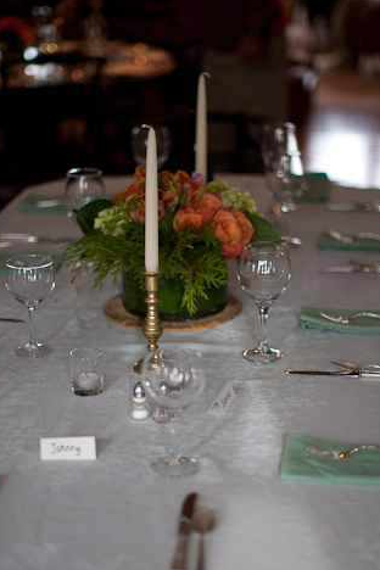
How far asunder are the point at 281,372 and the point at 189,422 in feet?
0.84

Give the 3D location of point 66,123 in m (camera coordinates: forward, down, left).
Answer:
(7.44, -1.30, 1.00)

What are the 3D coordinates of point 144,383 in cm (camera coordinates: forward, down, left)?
(127, 14, 6)

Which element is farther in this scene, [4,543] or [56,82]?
[56,82]

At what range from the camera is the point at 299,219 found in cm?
260

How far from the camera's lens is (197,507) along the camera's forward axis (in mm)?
1177

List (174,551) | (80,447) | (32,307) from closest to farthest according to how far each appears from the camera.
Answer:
(174,551), (80,447), (32,307)

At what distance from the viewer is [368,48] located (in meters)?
11.2

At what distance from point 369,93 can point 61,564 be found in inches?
364

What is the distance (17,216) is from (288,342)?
1.15m

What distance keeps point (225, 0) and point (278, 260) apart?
2.43 meters

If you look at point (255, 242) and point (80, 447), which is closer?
point (80, 447)

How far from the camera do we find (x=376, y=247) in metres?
2.30

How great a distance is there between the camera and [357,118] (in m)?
8.29

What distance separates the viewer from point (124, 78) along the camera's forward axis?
15.7ft

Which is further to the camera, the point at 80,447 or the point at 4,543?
the point at 80,447

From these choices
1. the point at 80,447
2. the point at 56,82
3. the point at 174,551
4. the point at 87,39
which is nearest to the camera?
the point at 174,551

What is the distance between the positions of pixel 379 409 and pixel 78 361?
50cm

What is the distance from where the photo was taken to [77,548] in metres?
1.10

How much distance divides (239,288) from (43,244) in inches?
22.0

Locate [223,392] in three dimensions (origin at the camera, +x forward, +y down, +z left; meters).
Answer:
(1.47, 0.18, -0.05)

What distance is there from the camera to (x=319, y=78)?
35.5 feet

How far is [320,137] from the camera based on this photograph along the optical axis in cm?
750
